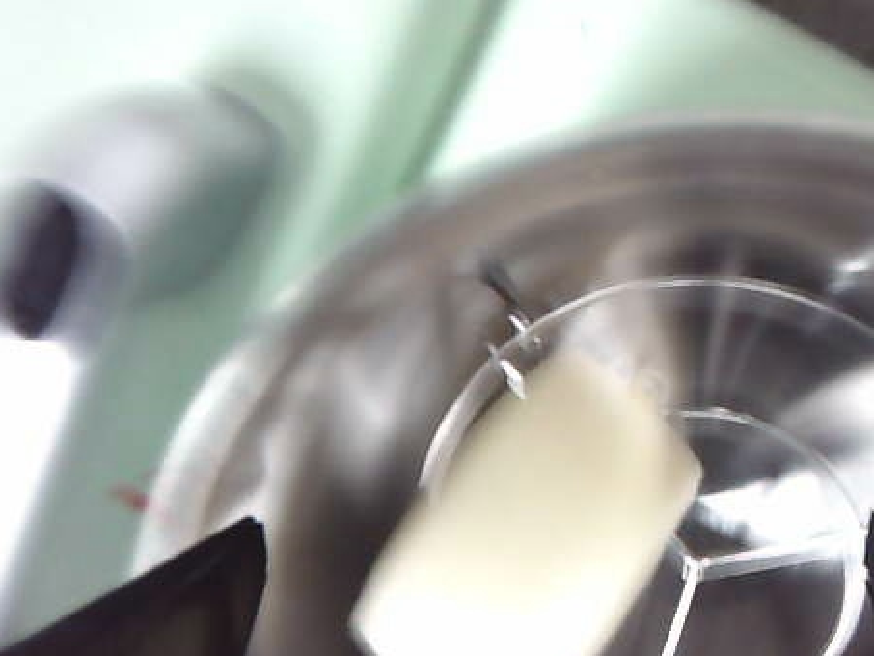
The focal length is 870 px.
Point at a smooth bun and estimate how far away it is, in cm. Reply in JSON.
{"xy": [533, 552], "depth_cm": 13.3}
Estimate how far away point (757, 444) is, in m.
0.188
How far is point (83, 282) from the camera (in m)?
0.132
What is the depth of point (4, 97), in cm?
15.5
